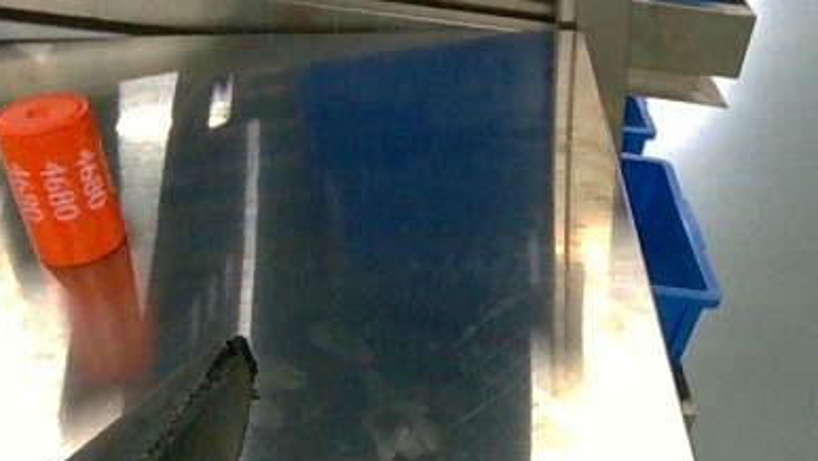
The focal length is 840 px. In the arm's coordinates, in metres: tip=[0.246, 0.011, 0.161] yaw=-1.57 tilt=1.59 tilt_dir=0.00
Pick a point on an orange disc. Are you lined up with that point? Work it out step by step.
Orange disc: pixel (47, 140)
Spot straight below the gripper: below the picture
Offset right in the picture ≈ -0.249 m
Offset up in the picture ≈ 0.294 m
Picture right, in the arm's axes = (cos(yaw), sin(yaw)) = (cos(-1.57), sin(-1.57)) = (0.001, -1.000)
Picture up, in the arm's axes = (-sin(yaw), cos(yaw)) = (1.000, 0.001)
Move = offset right × picture right + offset up × picture up = -0.249 × (0.001, -1.000) + 0.294 × (1.000, 0.001) = (0.294, 0.249) m
New position = tip + move = (0.246, 0.011) + (0.294, 0.249) = (0.540, 0.260) m
Distance to move = √(0.294² + 0.249²) = 0.385 m
Lined up (within 0.02 m)? 0.385 ≥ 0.02, so no
